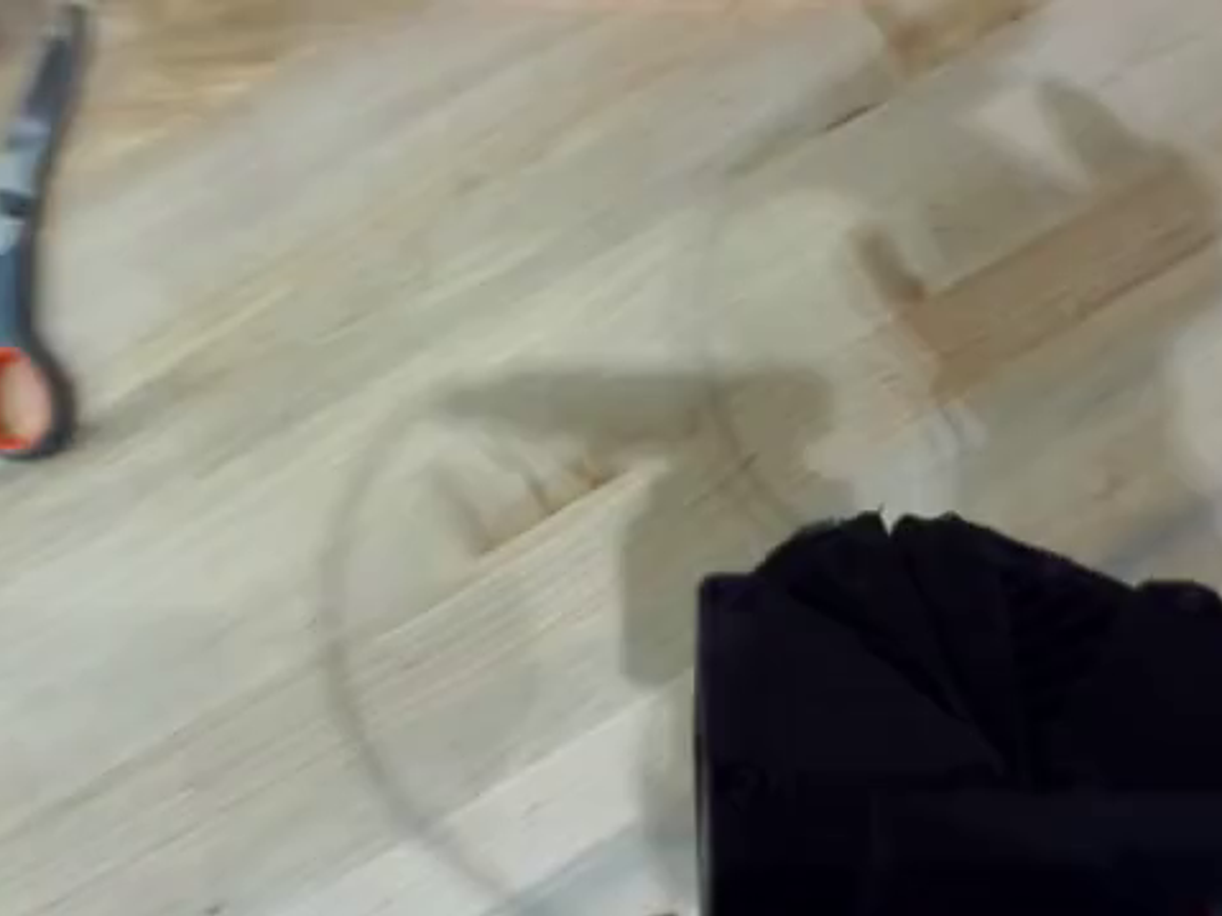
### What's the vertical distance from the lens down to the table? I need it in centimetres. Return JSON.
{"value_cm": 42.2}

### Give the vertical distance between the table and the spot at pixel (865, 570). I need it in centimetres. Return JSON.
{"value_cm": 28.5}

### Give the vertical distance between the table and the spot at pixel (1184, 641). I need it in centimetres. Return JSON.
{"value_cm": 30.5}

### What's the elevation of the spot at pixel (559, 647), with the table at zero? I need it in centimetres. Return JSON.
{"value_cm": 0.0}

